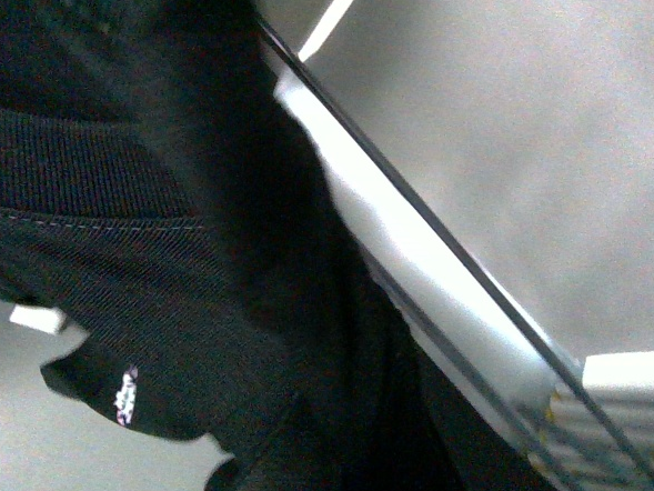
Give the depth of the clothes near <133, 276> relative to the camera.
[A] 196 millimeters
[B] 97 millimeters
[C] 397 millimeters
[D] 803 millimeters

[B] 97 millimeters

distance from camera to the spot at <43, 171>?
[A] 143 millimeters
[B] 93 millimeters
[C] 60 millimeters

[B] 93 millimeters

distance from camera to the spot at <124, 230>?
[A] 92 millimeters
[B] 49 millimeters

[A] 92 millimeters

The spot at <64, 110> closer than the spot at <480, 456>?
[A] Yes
[B] No

[B] No

I wonder if the spot at <307, 423> is further away from the camera than the spot at <31, 161>.
[A] No
[B] Yes

[A] No

Could you check if the spot at <204, 340> is closer to the camera than 200 millimeters?
[A] Yes
[B] No

[A] Yes

